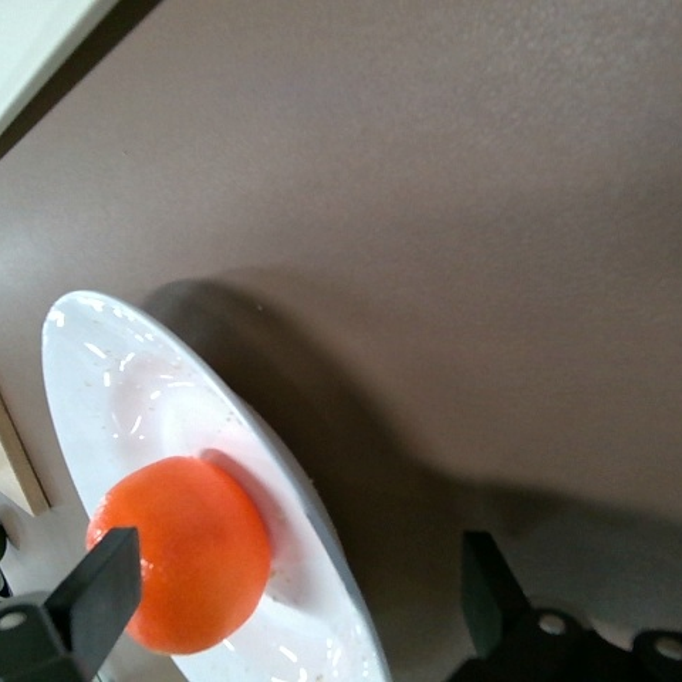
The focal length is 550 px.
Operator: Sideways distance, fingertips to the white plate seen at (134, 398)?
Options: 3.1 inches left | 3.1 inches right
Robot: 3.1 inches left
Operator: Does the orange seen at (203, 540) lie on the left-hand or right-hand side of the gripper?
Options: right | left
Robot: left
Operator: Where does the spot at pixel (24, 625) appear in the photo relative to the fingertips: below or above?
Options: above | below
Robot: below
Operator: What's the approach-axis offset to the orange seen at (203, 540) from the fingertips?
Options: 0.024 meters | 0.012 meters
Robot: 0.024 meters
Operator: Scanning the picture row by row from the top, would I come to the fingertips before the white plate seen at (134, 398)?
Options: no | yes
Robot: no
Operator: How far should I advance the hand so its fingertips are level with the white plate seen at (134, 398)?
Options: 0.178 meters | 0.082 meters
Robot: 0.082 meters
